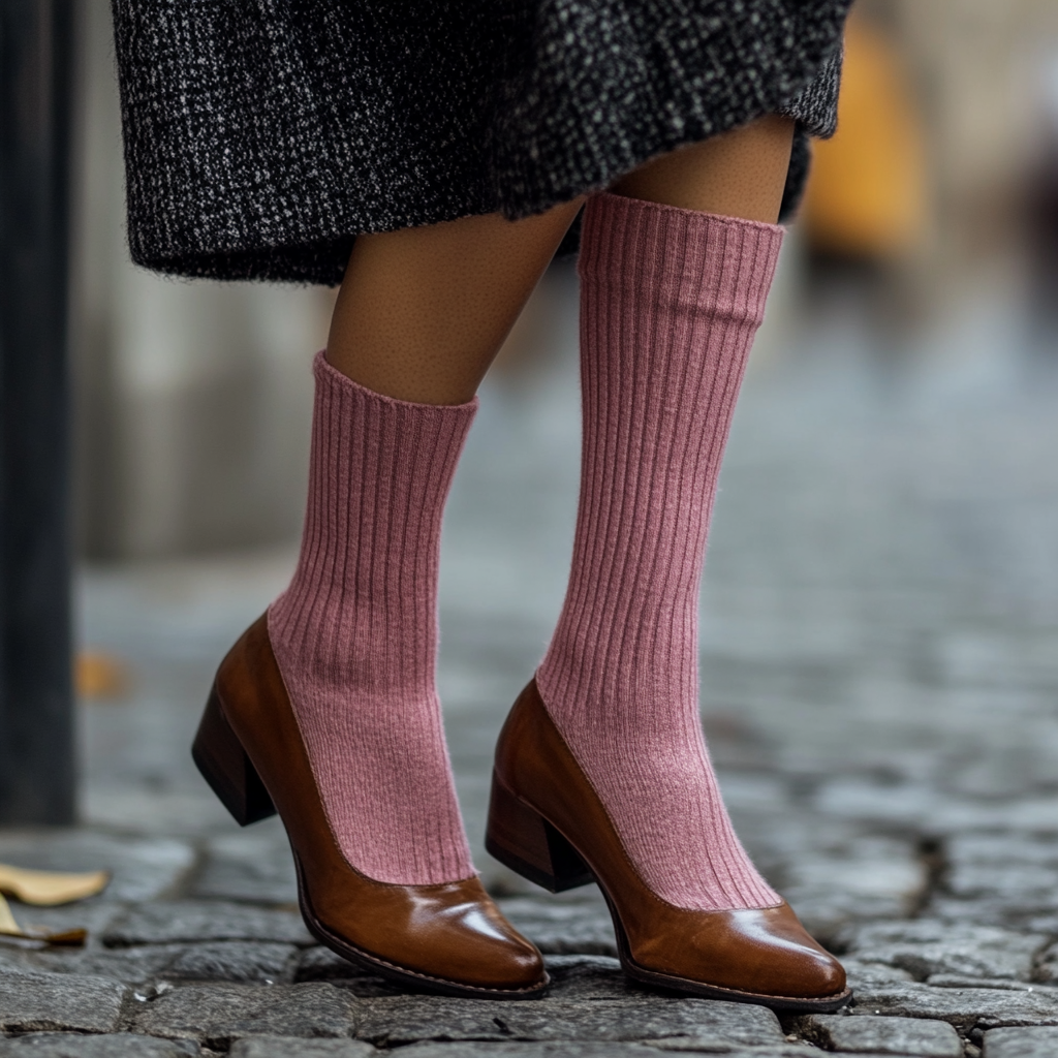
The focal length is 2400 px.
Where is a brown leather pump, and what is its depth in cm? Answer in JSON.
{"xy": [324, 877], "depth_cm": 125.1}
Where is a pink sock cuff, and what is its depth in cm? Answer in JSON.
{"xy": [679, 255], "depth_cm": 120.1}
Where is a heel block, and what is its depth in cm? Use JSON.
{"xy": [229, 766], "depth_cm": 133.2}
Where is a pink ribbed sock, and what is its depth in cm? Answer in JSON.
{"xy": [654, 532], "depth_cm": 122.6}
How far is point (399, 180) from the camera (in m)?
1.190
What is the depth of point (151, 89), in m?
1.194
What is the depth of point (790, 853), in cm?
167.1
